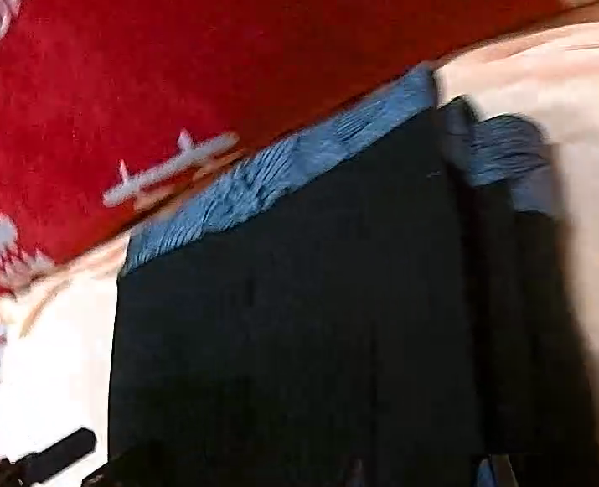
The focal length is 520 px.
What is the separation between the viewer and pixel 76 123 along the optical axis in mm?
353

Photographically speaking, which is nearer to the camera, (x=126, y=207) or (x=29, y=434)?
(x=126, y=207)

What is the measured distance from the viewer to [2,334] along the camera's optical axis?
774 millimetres

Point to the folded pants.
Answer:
[331,341]

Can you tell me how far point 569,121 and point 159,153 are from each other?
10.53 inches

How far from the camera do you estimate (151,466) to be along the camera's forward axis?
0.850 feet

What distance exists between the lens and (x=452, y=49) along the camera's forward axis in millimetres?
261

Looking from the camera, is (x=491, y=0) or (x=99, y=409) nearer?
(x=491, y=0)

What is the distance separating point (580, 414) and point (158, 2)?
0.939ft

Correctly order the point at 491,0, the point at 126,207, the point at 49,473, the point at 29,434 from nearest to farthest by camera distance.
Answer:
the point at 491,0 < the point at 49,473 < the point at 126,207 < the point at 29,434

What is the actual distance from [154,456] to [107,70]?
23.5 centimetres

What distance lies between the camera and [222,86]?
30.2 centimetres

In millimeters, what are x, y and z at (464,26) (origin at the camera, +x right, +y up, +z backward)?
(78, 116, -244)

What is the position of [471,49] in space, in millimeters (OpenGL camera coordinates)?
(87, 109, -258)

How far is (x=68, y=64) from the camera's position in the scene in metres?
0.309

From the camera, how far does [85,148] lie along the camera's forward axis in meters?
0.372

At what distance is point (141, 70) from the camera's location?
0.986 ft

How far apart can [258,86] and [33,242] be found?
341 mm
